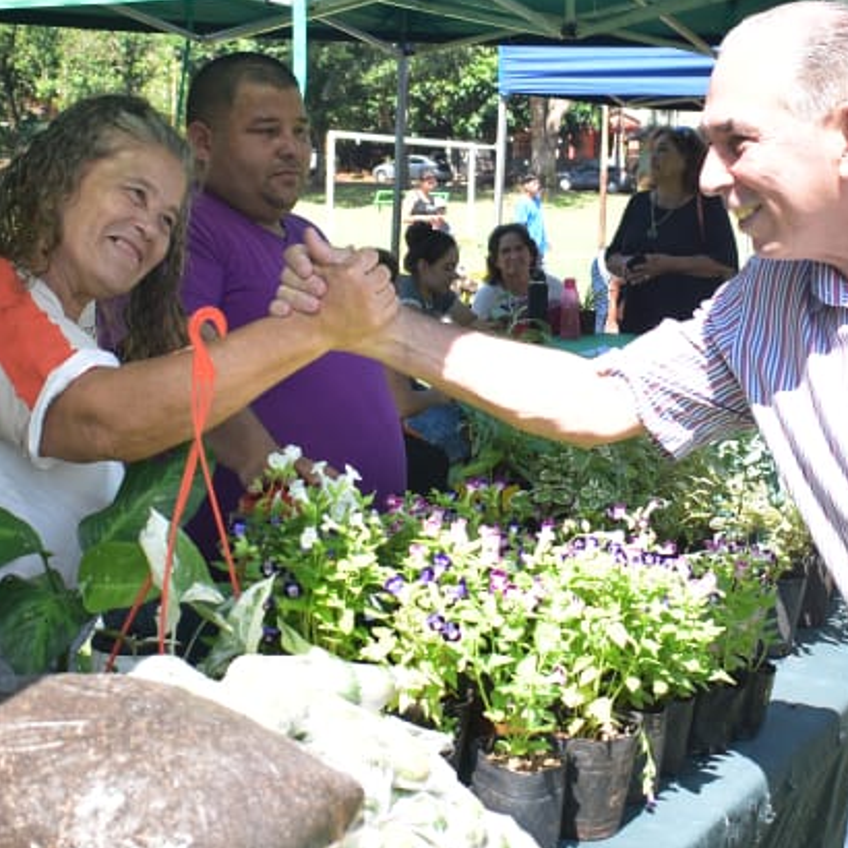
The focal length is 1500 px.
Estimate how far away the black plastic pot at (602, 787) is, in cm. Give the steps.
Edge pixels: (604, 738), (603, 839)
True size ≈ 14.6 cm
Size in pixels = sqrt((604 - 603)^2 + (839 - 738)^2) = 101 px
Depth = focal length * true size / size in pixels = 1500 * 14.6 / 101 = 216.8 cm
